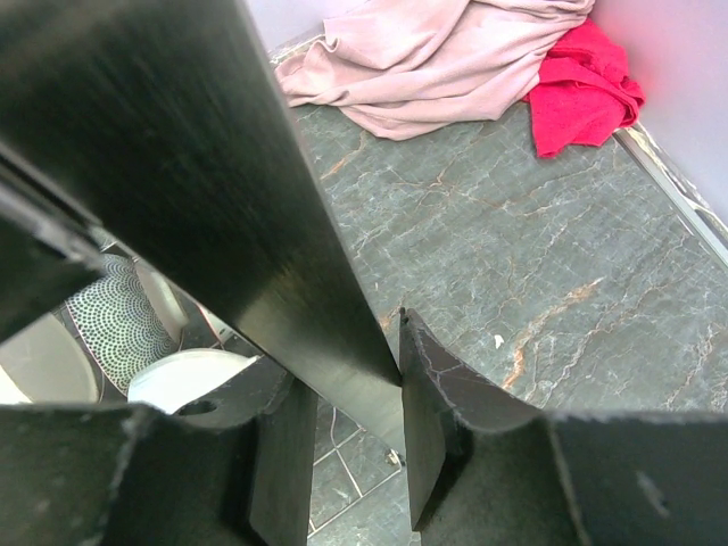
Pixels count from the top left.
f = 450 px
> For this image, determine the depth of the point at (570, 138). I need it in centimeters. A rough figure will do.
Depth: 41 centimeters.
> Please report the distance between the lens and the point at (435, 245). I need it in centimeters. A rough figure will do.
About 40 centimeters.
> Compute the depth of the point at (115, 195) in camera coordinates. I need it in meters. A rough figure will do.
Depth: 0.05 meters.
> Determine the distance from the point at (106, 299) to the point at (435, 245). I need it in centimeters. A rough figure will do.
26 centimeters or so.
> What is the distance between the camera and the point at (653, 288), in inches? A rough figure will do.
Estimated at 14 inches.
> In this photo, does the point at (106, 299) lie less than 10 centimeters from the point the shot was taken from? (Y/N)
N
